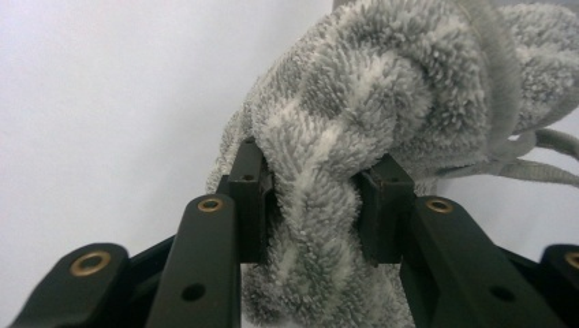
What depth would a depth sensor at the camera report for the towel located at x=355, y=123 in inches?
That's 3.3 inches.
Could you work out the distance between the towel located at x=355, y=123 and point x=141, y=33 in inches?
Estimated: 8.3 inches.
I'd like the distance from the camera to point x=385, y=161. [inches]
3.5 inches from the camera.
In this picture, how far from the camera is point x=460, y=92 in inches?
The camera is 3.2 inches from point x=460, y=92.
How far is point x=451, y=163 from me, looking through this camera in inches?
Its depth is about 3.9 inches.
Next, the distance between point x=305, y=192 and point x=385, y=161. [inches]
About 1.0 inches.
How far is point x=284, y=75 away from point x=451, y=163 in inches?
About 2.5 inches apart.
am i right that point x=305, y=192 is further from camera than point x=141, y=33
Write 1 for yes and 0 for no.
0
